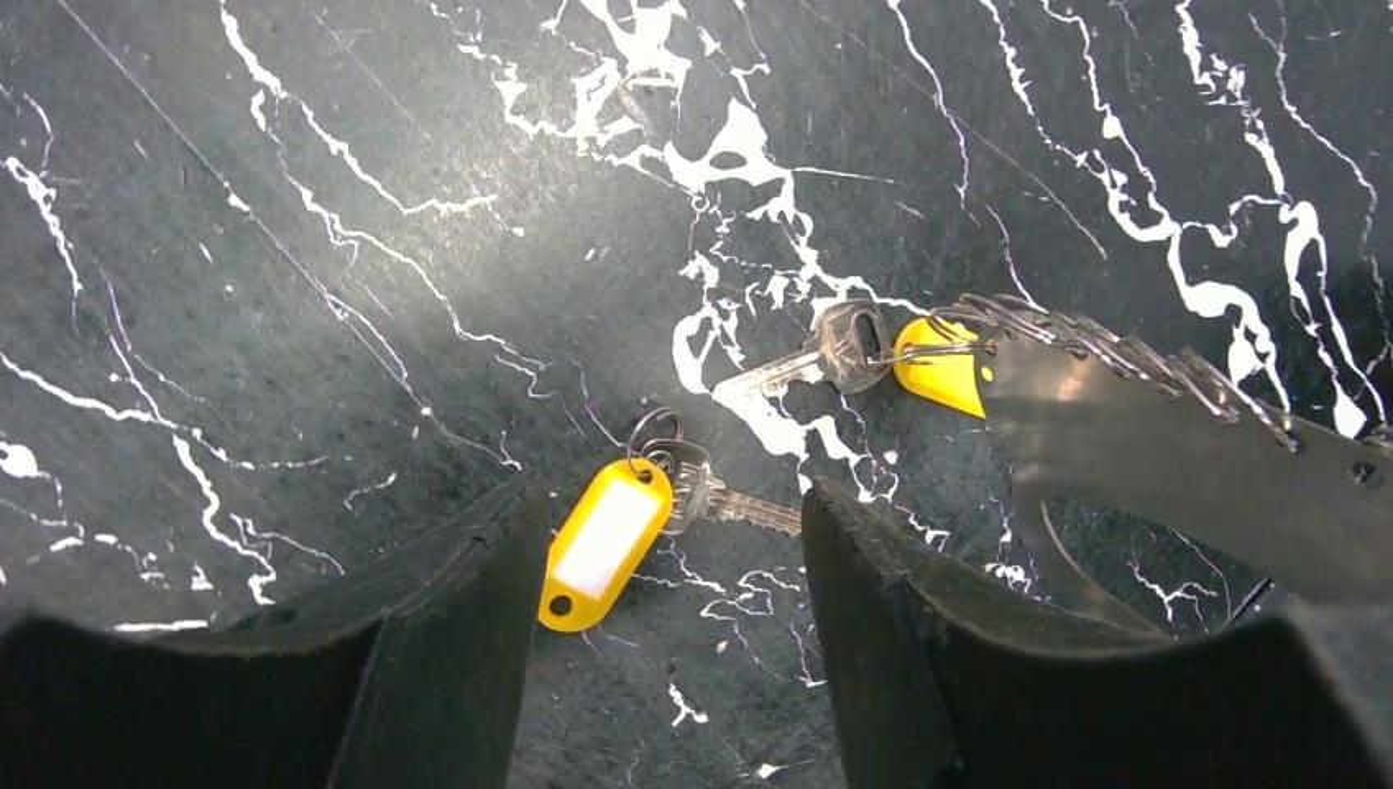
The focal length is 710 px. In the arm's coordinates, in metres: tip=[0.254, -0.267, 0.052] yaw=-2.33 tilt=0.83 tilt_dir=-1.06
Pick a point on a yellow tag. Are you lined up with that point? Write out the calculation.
Yellow tag: at (606, 535)
Going straight down, the gripper lands at: (633, 459)
Offset right in the image ~ -0.008 m
Offset up in the image ~ -0.018 m
Image right, in the arm's axes = (cos(yaw), sin(yaw)) = (cos(-2.33), sin(-2.33)) = (-0.688, -0.725)
Image up, in the arm's axes = (-sin(yaw), cos(yaw)) = (0.725, -0.688)
Move = offset right * image right + offset up * image up = -0.008 * (-0.688, -0.725) + (-0.018) * (0.725, -0.688) = (-0.008, 0.018) m
New position = tip + move = (0.254, -0.267) + (-0.008, 0.018) = (0.246, -0.249) m
Distance to move = sqrt((-0.008)**2 + 0.018**2) = 0.01970 m
Lined up (within 0.02 m)? 0.01970 < 0.02, so yes
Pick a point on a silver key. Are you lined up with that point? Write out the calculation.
Silver key: at (833, 360)
Going straight down, the gripper lands at: (633, 459)
Offset right in the image ~ 0.056 m
Offset up in the image ~ 0.024 m
Image right, in the arm's axes = (cos(yaw), sin(yaw)) = (cos(-2.33), sin(-2.33)) = (-0.688, -0.725)
Image up, in the arm's axes = (-sin(yaw), cos(yaw)) = (0.725, -0.688)
Move = offset right * image right + offset up * image up = 0.056 * (-0.688, -0.725) + 0.024 * (0.725, -0.688) = (-0.021, -0.057) m
New position = tip + move = (0.254, -0.267) + (-0.021, -0.057) = (0.233, -0.324) m
Distance to move = sqrt((-0.021)**2 + (-0.057)**2) = 0.061 m
Lined up (within 0.02 m)? 0.061 >= 0.02, so no
